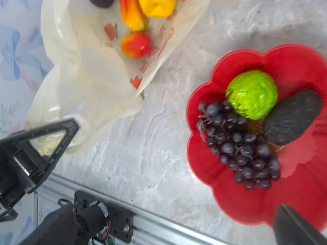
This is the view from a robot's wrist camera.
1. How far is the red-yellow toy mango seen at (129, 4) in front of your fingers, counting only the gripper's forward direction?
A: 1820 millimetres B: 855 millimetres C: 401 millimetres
C
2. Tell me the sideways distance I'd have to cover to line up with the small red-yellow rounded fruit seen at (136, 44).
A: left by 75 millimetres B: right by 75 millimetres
A
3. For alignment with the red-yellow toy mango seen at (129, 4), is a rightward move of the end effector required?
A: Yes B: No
B
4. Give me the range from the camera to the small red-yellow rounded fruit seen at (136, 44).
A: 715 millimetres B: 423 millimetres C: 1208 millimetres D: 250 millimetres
B
